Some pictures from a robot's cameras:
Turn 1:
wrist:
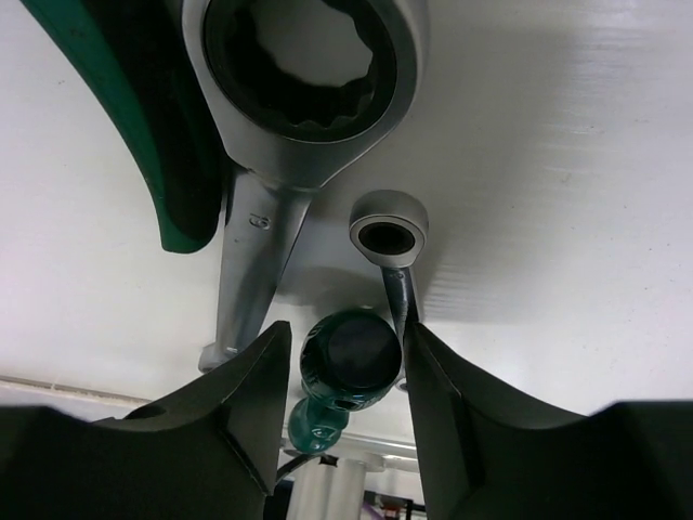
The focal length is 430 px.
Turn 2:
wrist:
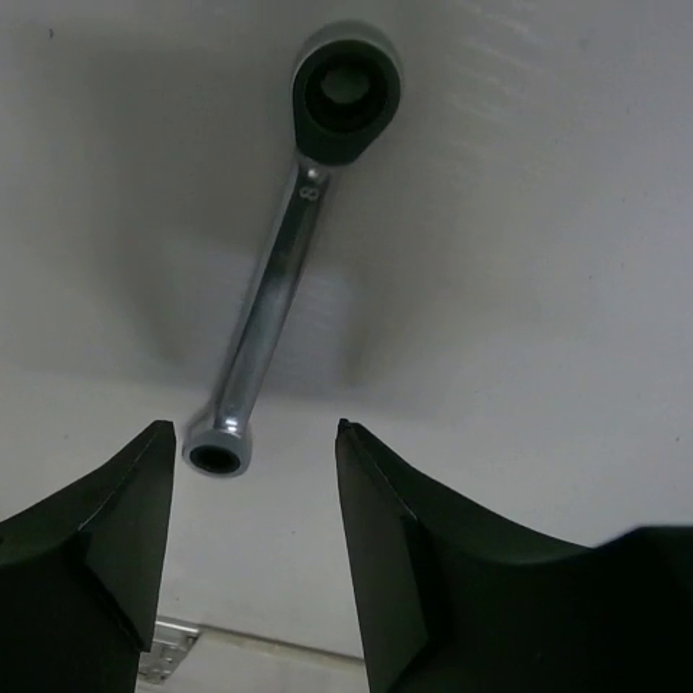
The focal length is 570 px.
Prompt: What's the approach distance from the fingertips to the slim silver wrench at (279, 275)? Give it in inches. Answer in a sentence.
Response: Depth-wise, along the approach, the slim silver wrench at (279, 275) lies in front of the fingers by 0.6 in.

